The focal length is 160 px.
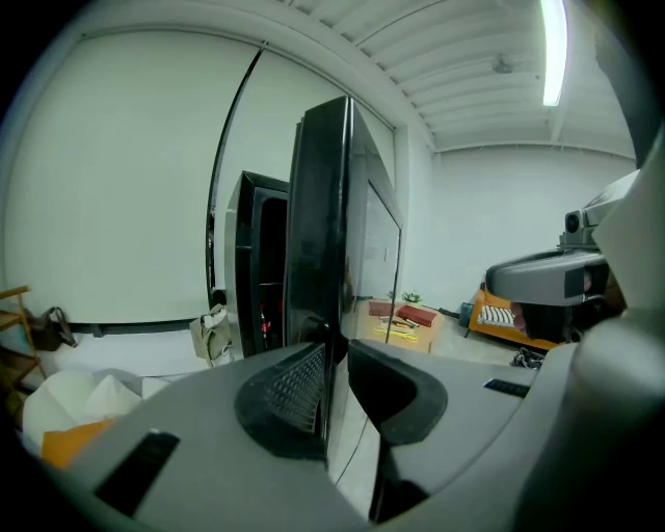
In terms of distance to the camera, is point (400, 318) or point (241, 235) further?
point (400, 318)

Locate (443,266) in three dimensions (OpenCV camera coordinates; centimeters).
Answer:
(168.0, 2.7, 212.4)

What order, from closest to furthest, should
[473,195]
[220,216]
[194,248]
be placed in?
[194,248], [220,216], [473,195]

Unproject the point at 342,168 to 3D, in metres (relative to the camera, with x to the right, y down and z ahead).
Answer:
(0.006, -0.063, 0.094)

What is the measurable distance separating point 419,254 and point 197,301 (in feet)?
7.398

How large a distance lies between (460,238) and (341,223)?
2.639m

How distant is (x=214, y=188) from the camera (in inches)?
27.55

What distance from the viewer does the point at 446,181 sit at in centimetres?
198.4

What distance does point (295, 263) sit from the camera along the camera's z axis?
0.354 feet

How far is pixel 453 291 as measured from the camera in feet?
6.622

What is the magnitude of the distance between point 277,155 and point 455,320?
2829 millimetres

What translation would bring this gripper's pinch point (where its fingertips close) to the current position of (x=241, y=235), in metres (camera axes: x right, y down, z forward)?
(-0.132, -0.093, 0.082)

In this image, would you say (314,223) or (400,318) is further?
(400,318)

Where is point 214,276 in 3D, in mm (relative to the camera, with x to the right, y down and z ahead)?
(-704, 72, 801)

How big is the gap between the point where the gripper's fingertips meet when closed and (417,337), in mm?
937

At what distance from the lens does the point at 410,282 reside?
72.14 inches

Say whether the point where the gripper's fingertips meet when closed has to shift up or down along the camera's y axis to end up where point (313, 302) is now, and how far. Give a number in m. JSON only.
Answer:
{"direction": "up", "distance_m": 0.028}

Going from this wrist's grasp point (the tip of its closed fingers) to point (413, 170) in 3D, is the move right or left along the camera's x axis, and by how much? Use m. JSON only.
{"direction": "right", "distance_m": 0.941}

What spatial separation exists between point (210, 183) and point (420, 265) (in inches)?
90.64

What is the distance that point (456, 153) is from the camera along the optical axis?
1.791 meters

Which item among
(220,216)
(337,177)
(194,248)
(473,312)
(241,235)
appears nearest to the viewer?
(337,177)

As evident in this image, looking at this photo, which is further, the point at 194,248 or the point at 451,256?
the point at 451,256

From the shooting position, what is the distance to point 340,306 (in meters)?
0.100

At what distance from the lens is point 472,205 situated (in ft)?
5.796

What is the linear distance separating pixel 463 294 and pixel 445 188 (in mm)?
1647

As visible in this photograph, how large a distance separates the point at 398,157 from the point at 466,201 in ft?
4.083

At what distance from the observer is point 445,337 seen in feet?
4.868
